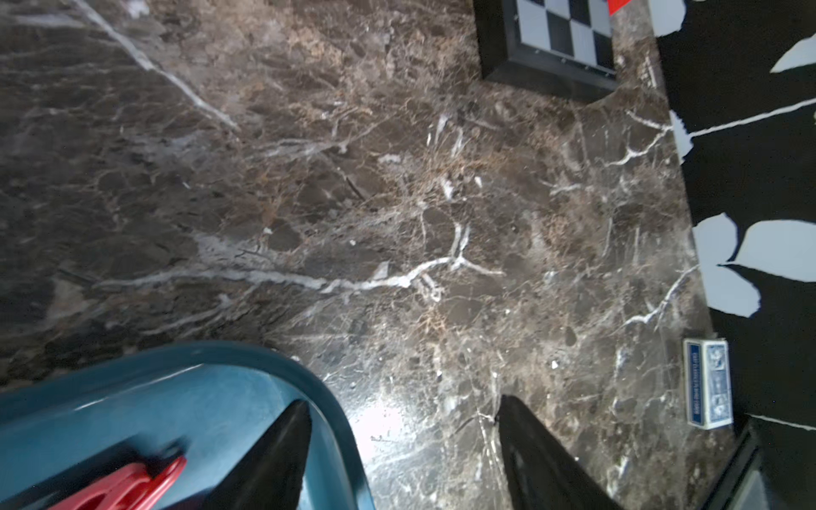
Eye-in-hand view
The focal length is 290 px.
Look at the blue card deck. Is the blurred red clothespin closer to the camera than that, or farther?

Closer.

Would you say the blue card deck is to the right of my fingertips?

Yes.

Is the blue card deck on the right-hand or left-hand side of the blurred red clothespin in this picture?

Right.

